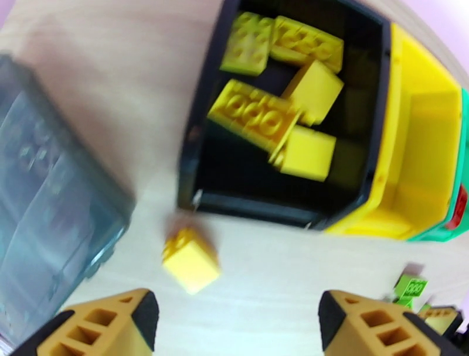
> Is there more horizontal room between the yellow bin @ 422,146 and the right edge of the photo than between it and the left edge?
no
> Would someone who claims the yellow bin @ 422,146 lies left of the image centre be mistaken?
yes
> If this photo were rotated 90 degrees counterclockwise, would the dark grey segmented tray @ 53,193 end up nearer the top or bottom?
bottom
